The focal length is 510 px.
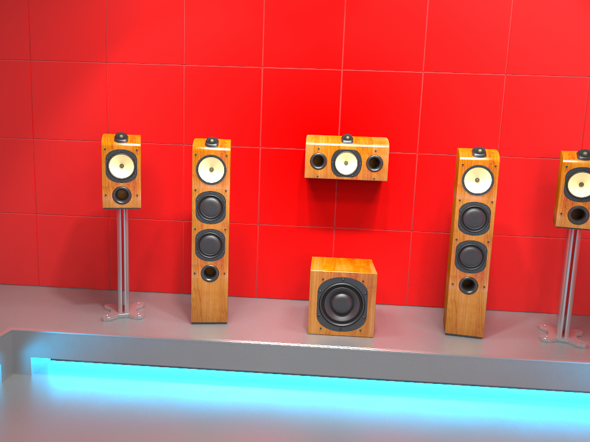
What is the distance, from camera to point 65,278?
3486 mm

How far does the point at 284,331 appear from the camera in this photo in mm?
2825

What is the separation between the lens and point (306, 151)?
3039mm

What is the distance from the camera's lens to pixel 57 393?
8.36 ft

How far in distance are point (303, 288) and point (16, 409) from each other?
1749mm

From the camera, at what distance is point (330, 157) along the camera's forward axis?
3.04 meters

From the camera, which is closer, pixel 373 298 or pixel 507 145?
pixel 373 298

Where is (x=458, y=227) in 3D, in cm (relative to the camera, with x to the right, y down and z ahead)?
(89, 4, 277)

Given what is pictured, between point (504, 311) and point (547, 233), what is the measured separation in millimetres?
571

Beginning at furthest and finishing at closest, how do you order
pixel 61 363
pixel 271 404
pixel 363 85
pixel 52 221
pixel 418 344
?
pixel 52 221
pixel 363 85
pixel 61 363
pixel 418 344
pixel 271 404

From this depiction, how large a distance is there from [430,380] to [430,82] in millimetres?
1773

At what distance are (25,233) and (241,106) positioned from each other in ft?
5.60

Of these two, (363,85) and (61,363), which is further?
(363,85)

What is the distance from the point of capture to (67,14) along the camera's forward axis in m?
3.23

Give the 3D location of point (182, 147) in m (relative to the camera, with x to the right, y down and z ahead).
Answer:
(-0.73, -0.48, 3.31)

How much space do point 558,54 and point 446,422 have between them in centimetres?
225

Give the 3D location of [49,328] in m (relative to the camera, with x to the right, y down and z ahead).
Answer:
(-1.31, 0.58, 2.74)

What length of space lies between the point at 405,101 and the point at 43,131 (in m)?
2.35

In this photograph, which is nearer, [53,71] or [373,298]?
[373,298]

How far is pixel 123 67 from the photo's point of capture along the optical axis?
3259mm

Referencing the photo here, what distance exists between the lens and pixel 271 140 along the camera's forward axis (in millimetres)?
3270

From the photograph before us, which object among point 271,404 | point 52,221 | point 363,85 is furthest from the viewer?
point 52,221

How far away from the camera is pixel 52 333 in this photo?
2698 millimetres
